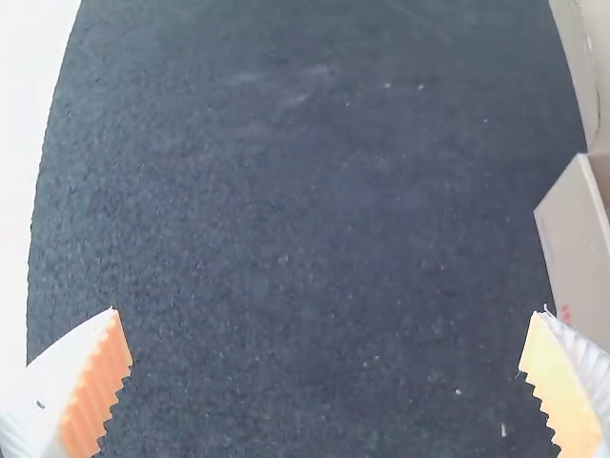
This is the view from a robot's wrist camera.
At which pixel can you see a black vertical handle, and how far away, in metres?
No black vertical handle visible
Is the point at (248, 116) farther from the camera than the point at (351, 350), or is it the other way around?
point at (248, 116)
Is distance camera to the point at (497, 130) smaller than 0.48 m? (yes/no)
Yes
